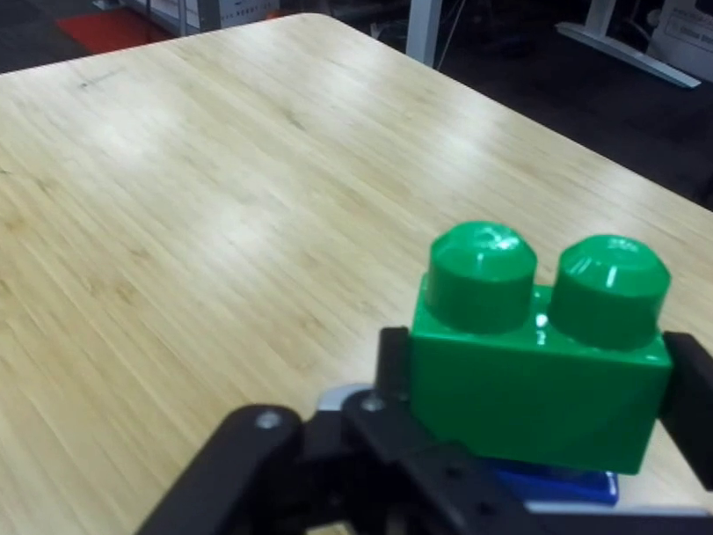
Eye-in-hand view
true distance the spot at (x=659, y=21) to the square blue block seen at (x=578, y=487) (inches) ... 103.7
depth reading for the spot at (x=41, y=92) (inches) ... 15.7
depth of the square blue block seen at (x=578, y=487) (inches) ... 6.5
spatial distance the green block seen at (x=539, y=399) to the spot at (x=237, y=384) (inches) ... 4.9
d(the spot at (x=612, y=113), the spot at (x=492, y=105)) (inches) ... 74.7
the spot at (x=612, y=113) depth estimate (inches) ... 83.2
